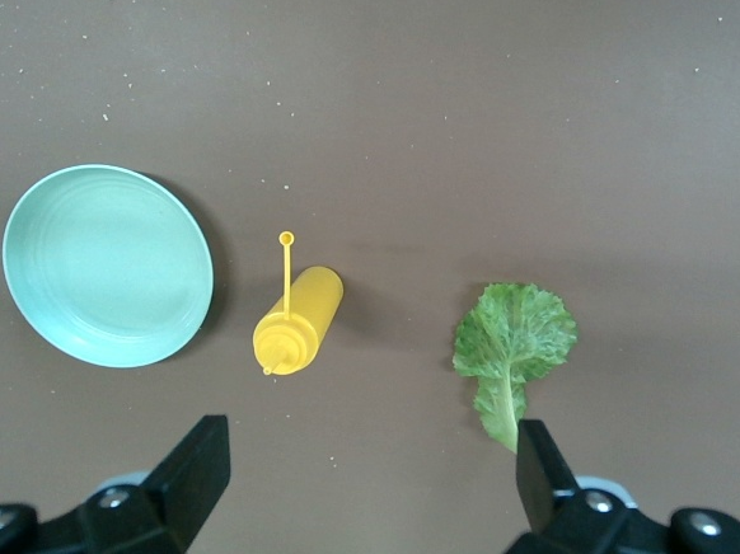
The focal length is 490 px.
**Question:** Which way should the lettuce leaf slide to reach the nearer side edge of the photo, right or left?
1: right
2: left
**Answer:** 1: right

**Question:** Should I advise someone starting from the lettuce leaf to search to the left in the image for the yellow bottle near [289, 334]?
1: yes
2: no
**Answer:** 1: yes

